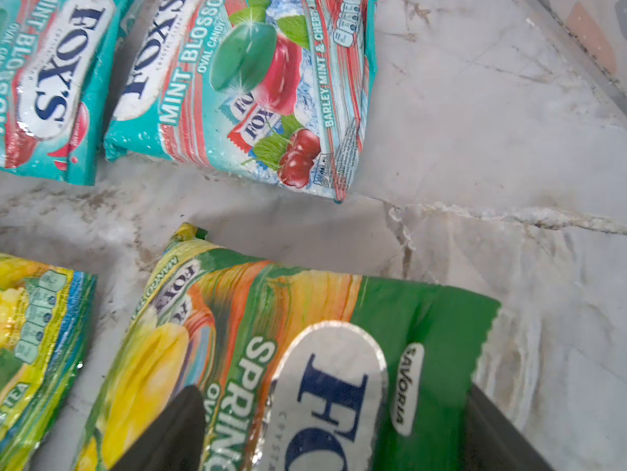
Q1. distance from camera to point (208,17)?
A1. Maybe 20.3 centimeters.

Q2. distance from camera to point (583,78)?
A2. It's roughly 20.4 centimeters from the lens.

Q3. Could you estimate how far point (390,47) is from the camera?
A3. About 22.4 centimeters.

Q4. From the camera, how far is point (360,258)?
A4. It's roughly 19.4 centimeters from the lens.

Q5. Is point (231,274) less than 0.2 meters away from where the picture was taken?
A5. Yes

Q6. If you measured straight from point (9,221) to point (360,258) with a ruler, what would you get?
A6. Looks like 21.0 centimeters.

